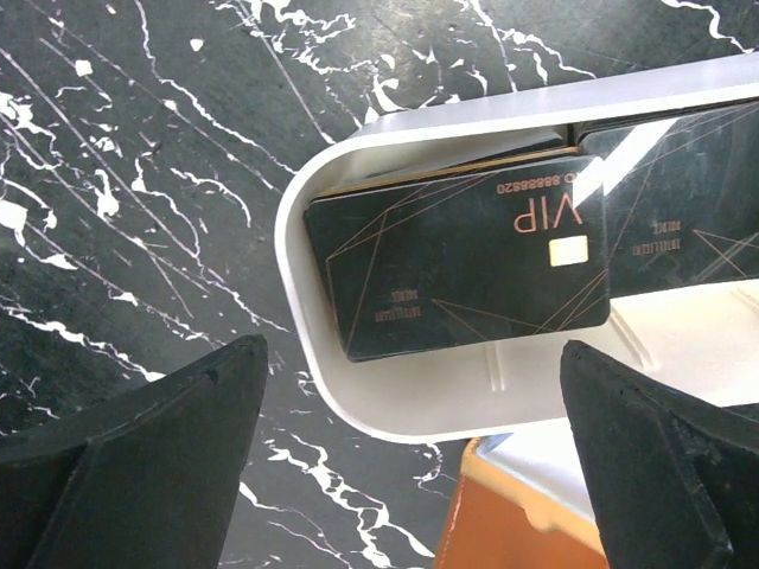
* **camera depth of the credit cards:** 15.5 centimeters
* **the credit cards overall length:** 8.7 centimeters
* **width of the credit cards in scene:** 5.6 centimeters
